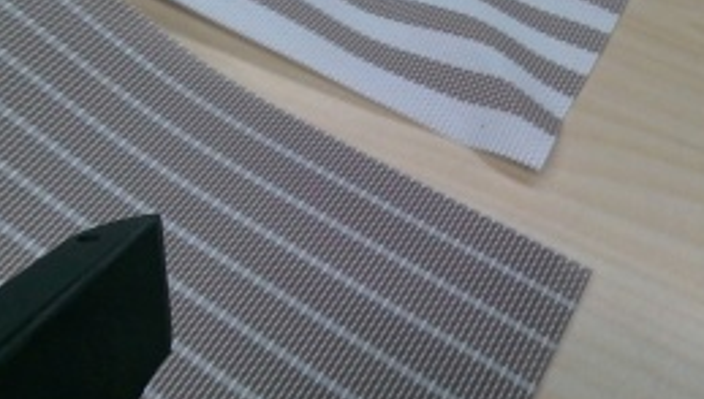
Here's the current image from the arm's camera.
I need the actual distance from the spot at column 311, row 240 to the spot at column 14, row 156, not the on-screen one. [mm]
98 mm
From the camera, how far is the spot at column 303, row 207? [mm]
180 mm
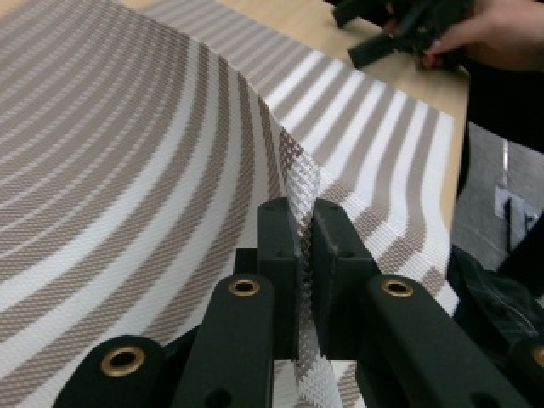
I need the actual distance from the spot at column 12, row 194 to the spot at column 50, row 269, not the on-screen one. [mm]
51 mm
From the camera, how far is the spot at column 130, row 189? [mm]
207 mm
